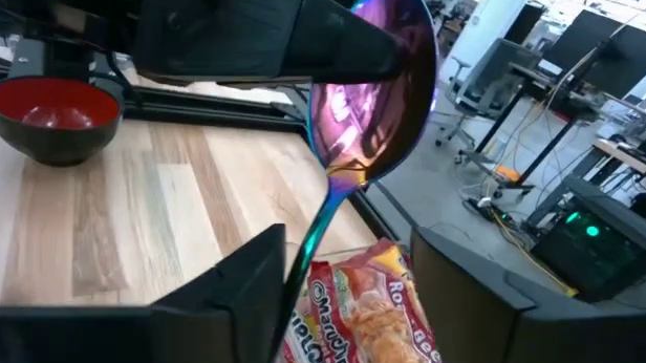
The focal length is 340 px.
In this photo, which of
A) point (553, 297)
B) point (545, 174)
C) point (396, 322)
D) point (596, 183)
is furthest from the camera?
point (545, 174)

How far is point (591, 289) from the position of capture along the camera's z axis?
229.7cm

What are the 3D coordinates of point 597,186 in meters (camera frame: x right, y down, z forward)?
(2.022, 0.035, 2.532)

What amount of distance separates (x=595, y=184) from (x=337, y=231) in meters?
2.933

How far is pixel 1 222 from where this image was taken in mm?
300

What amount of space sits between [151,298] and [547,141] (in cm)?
361.9

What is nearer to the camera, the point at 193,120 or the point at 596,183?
the point at 193,120

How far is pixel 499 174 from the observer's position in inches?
124.99

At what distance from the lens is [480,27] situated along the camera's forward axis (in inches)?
160.40

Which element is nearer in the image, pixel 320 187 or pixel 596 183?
pixel 320 187

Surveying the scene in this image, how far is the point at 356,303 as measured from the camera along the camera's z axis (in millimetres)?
220

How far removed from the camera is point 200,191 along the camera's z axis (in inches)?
17.00

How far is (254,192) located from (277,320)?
1.258 ft

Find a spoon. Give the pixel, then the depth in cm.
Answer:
(373, 98), 11.7 cm

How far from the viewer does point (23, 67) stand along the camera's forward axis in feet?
1.463

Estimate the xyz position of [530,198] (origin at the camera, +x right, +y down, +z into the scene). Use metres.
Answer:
(2.010, 0.169, 3.331)

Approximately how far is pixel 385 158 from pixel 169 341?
86mm

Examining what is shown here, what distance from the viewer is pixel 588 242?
7.618 feet
